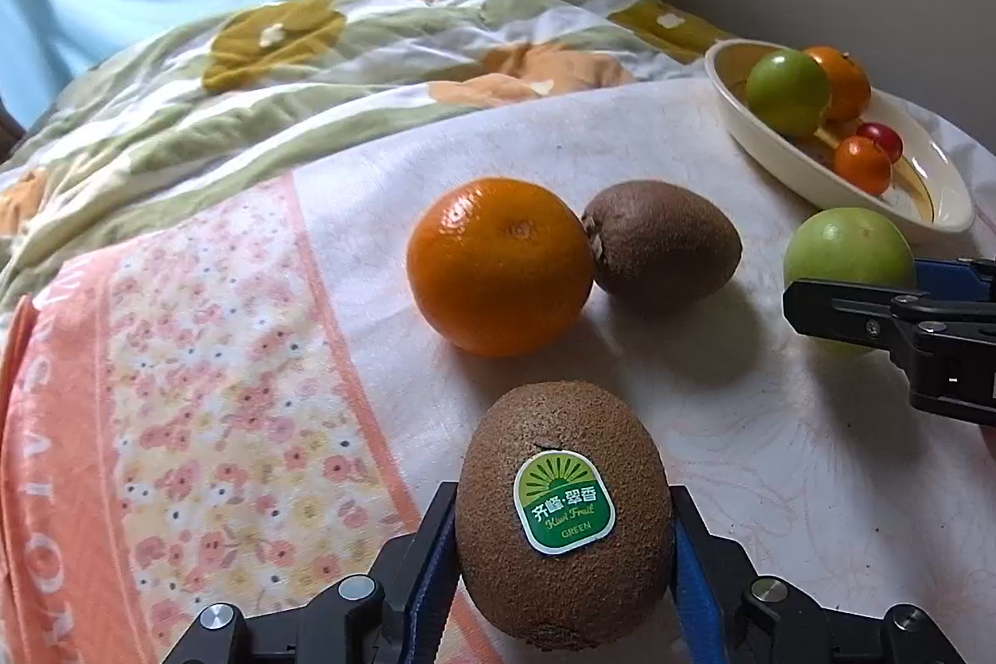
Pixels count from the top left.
- Suppose a light puff of air blows the green fruit seen at x=786, y=91 slightly toward the camera's left. Do the green fruit seen at x=786, y=91 and the orange seen at x=498, y=252 end up closer together or further apart?
= closer together
- Putting the kiwi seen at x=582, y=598 into the spot the green fruit seen at x=786, y=91 currently occupies means moving it which way in the image, left or right?
= right
- If the green fruit seen at x=786, y=91 gets picked up only if it is not farther from the camera than the kiwi, does the green fruit seen at x=786, y=91 get picked up?
= no
- If the camera were focused on the kiwi, would switching to the green fruit seen at x=786, y=91 mean focusing nearer?
= no
- Would a line sliding down from the top of the photo reach the kiwi before the orange seen at x=498, y=252?
= no
